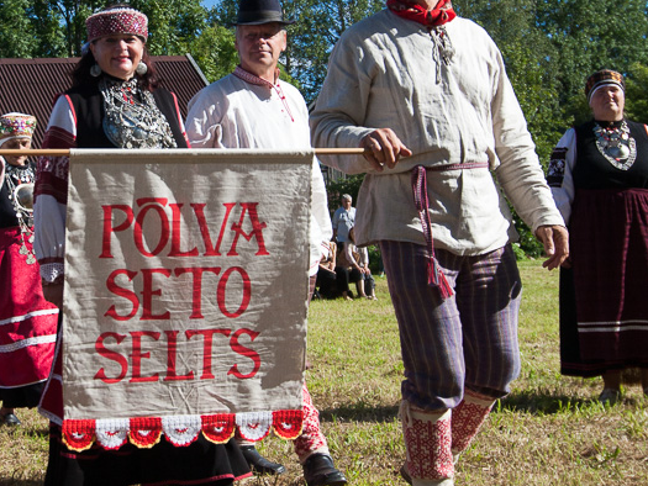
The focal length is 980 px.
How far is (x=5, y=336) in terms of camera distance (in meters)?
6.39

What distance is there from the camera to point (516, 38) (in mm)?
39946

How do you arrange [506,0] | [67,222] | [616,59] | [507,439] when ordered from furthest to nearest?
[616,59] → [506,0] → [507,439] → [67,222]

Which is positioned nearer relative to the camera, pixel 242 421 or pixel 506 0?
pixel 242 421

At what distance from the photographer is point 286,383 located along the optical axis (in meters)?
3.86

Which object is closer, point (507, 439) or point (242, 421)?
point (242, 421)

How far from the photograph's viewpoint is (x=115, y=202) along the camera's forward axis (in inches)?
141

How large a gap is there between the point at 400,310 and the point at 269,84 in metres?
1.60

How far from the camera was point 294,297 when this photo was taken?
3.82m

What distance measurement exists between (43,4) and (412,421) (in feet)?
90.6

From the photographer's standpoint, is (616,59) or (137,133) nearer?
(137,133)

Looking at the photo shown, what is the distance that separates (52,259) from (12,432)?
8.96 ft

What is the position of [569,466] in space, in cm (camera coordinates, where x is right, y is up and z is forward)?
(114, -105, 507)

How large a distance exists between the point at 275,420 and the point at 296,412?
0.09 metres

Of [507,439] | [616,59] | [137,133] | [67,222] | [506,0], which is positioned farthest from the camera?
[616,59]

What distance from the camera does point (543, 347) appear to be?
9813 mm

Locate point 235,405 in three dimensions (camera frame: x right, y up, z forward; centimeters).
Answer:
(-34, -61, 379)

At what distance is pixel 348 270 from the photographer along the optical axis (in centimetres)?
1840

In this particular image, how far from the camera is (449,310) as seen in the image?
152 inches

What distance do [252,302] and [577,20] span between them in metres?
62.2

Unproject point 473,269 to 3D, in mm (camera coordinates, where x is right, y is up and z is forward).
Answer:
(567, -95, 3981)

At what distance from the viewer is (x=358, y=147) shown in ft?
12.3

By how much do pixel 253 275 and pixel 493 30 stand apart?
39.2 metres
